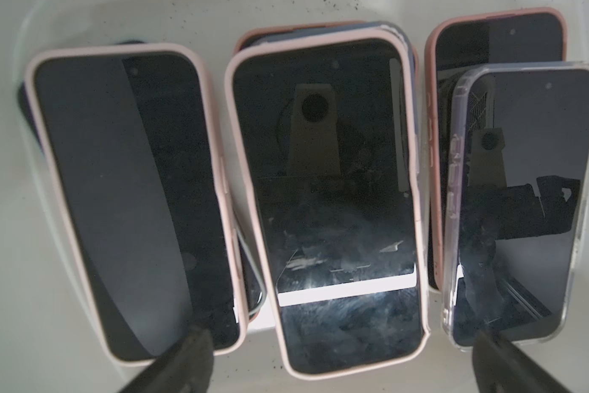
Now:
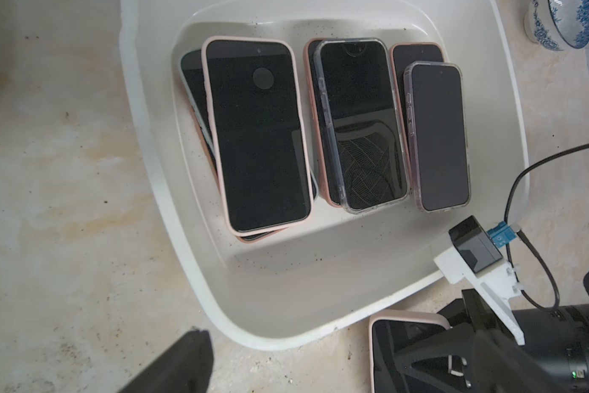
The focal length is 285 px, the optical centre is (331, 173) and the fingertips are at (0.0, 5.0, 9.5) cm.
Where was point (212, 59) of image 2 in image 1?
[51, 97]
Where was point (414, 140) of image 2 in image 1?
[455, 226]
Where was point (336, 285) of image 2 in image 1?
out of view
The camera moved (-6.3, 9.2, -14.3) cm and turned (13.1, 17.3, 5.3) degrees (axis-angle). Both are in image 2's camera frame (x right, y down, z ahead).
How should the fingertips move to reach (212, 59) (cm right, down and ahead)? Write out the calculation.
In image 1: (51, 97)
Lens distortion: small
With the camera's turn undone = (51, 97) rotated by (-13.1, -17.3, -5.3) degrees = (-189, 187)
Shift in x = -189 - 212 = -401 px
Pixels from centre = -189 - 331 = -520 px
Depth = (focal length × move right - pixels from centre × move ahead) / shift = (285 × (-6.3) - (-520) × (-14.3)) / (-401) = (-1795.5 - 7436) / (-401) = -9231.5 / (-401) = 23.0 cm
Right of the camera ≈ -9.6 cm
Down from the camera ≈ -8.6 cm
From the fingertips = (right, down, depth) - fingertips = (-9.6, -8.6, 23.0) - (0.0, 5.0, 9.5) = (-9.6, -13.6, 13.5) cm
Is that point where the fingertips would close? no
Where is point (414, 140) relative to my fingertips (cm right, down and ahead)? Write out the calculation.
In image 1: (455, 226)
Lens distortion: small
With the camera's turn undone = (455, 226) rotated by (-13.1, -17.3, -5.3) degrees = (374, 282)
Shift in y = 282 - 140 = 142 px
Pixels from centre = 282 - 173 = 109 px
Depth = (focal length × move down - pixels from centre × move ahead) / shift = (285 × 9.2 - 109 × (-14.3)) / 142 = (2622 - (-1558.7)) / 142 = 4180.7 / 142 = 29.4 cm
Right of the camera ≈ 8.5 cm
Down from the camera ≈ -3.2 cm
From the fingertips = (right, down, depth) - fingertips = (8.5, -3.2, 29.4) - (0.0, 5.0, 9.5) = (8.5, -8.2, 19.9) cm
Is that point where the fingertips would close? no
